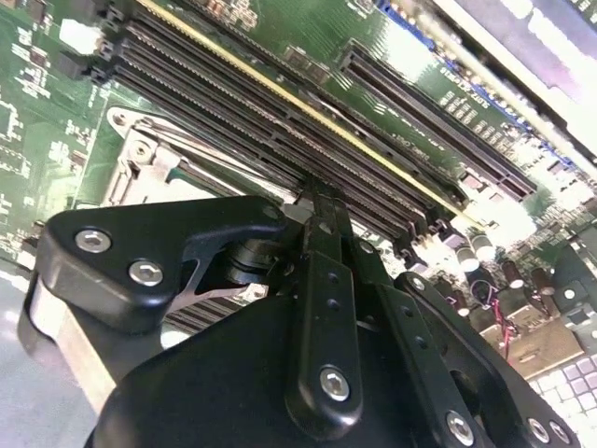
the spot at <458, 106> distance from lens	132 millimeters
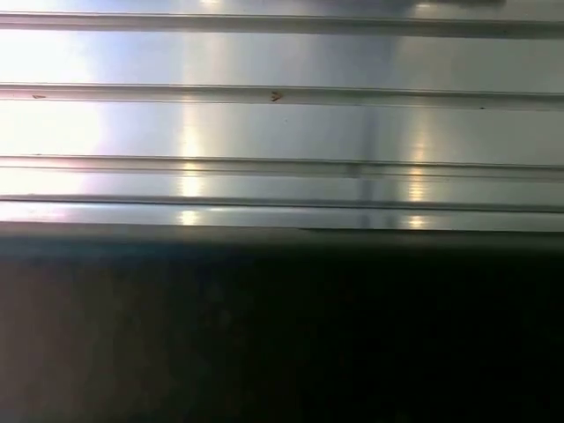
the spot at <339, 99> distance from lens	193 millimeters
